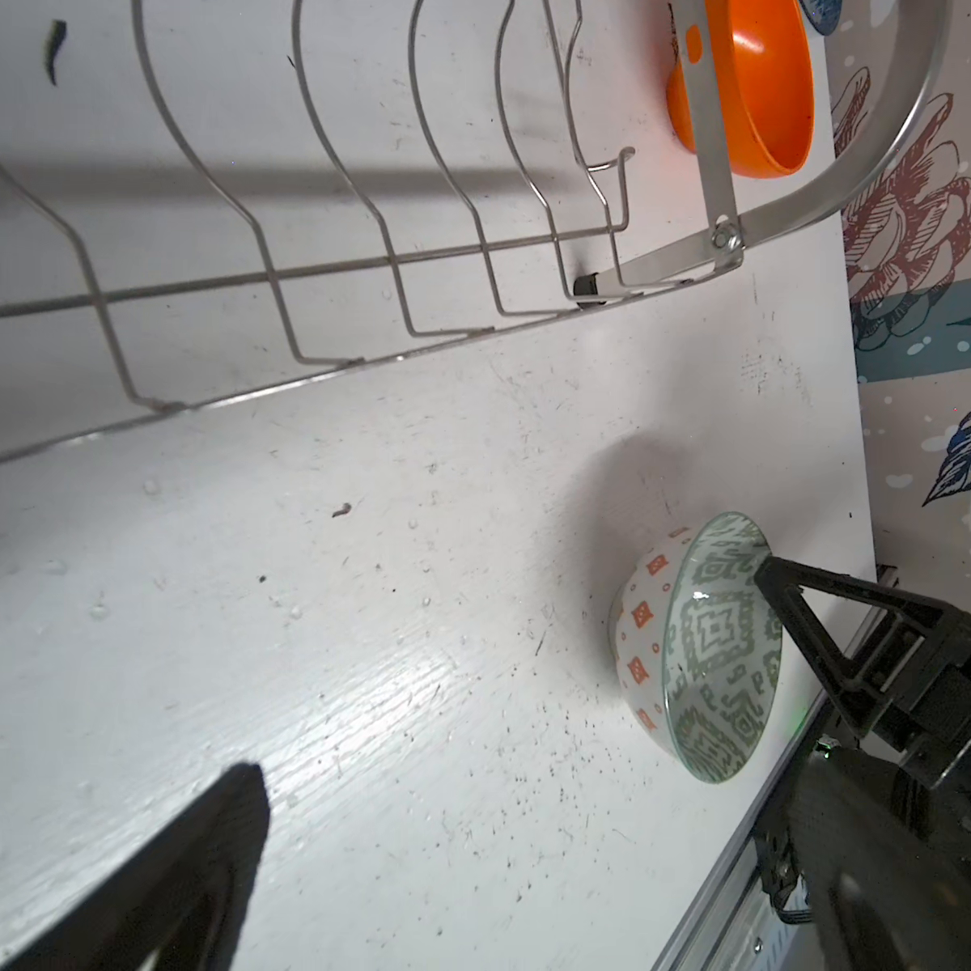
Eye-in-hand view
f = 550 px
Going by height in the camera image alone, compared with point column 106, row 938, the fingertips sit higher.
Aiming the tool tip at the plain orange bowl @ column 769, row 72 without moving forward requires 15.6 cm right and 14.4 cm up.
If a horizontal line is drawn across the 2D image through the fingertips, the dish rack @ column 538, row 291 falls above it.
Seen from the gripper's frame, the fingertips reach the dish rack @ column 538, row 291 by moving 0.8 cm right, 4.4 cm up and 20.1 cm forward.
